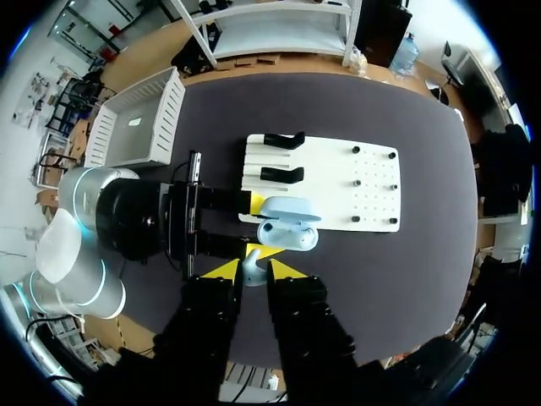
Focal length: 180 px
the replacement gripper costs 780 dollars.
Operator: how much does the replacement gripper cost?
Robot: 780 dollars
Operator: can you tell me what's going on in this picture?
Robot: a wide fisheye view shows black robot grippers with yellow tips handling a small pale blue open case and an earbud-like piece over a dark table, with a white basket and a white pegged board nearby.
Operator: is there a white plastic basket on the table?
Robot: yes, there's a white basket near the edge of the table.
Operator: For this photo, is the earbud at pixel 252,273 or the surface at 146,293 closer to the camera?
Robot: The earbud at pixel 252,273.
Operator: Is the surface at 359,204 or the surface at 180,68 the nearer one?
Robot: The surface at 359,204.
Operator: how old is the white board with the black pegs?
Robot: the photo doesn't show how old the board is, so i can't tell.
